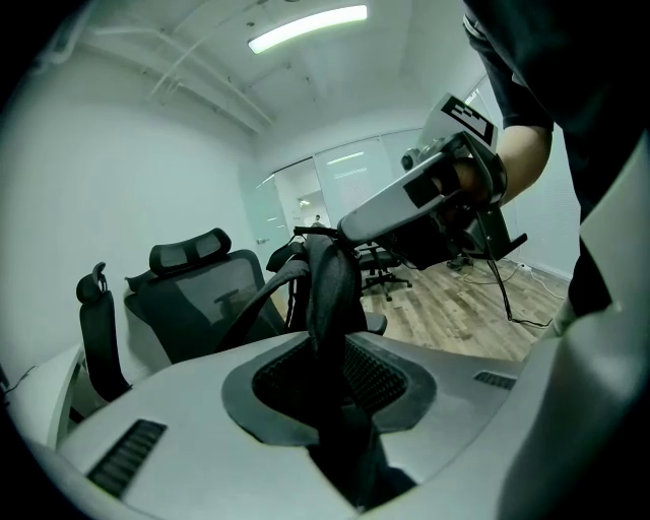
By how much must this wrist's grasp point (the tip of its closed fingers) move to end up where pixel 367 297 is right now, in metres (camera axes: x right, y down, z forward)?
(0.544, 0.468, 1.866)

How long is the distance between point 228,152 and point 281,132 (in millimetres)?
1394

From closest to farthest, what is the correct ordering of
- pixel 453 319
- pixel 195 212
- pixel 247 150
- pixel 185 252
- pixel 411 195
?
pixel 411 195
pixel 185 252
pixel 453 319
pixel 195 212
pixel 247 150

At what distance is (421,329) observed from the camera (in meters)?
1.13

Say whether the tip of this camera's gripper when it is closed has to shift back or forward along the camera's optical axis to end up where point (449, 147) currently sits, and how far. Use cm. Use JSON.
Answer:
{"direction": "back", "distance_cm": 2.6}

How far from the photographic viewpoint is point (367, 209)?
4.36 inches

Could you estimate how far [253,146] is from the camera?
275.5 cm

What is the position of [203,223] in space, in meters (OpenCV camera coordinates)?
(-1.507, -0.423, 1.582)

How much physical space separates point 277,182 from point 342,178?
148.4 cm

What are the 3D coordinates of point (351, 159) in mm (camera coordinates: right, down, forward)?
(535, -2014, 2811)

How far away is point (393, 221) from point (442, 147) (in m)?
0.07

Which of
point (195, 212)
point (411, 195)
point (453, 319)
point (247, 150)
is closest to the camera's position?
point (411, 195)

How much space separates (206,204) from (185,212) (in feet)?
1.16

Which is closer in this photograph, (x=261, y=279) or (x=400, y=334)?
(x=261, y=279)

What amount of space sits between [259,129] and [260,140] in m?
0.26

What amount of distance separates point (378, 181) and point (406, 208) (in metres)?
3.30

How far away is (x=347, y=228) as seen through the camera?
0.388ft

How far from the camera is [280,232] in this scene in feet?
10.56

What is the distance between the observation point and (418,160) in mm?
140

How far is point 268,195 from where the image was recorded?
3.01 meters

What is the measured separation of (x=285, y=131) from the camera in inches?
108.34

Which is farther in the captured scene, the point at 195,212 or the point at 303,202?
the point at 303,202

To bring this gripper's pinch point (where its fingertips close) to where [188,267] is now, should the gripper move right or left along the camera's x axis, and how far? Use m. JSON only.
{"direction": "left", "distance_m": 0.604}

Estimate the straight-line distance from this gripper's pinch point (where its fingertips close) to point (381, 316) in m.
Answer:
0.35

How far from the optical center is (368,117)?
245.9 centimetres

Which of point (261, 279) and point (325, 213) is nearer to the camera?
point (261, 279)

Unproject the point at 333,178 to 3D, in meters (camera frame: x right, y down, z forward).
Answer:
(0.163, -1.663, 2.977)
